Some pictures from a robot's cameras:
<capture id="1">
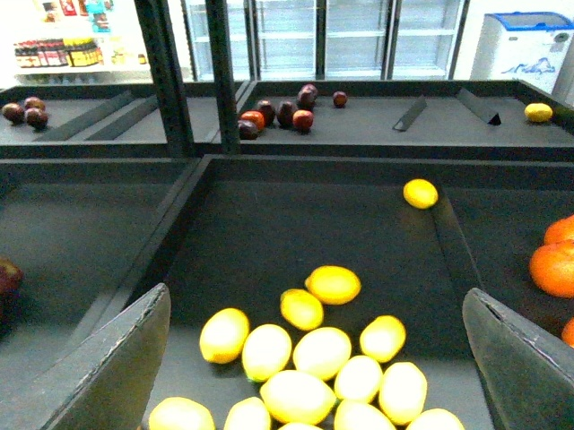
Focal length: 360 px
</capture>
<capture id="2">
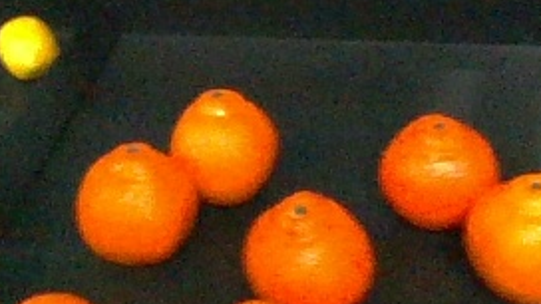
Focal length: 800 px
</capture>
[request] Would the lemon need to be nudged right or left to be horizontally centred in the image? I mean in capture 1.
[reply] Left.
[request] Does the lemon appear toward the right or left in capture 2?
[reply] Left.
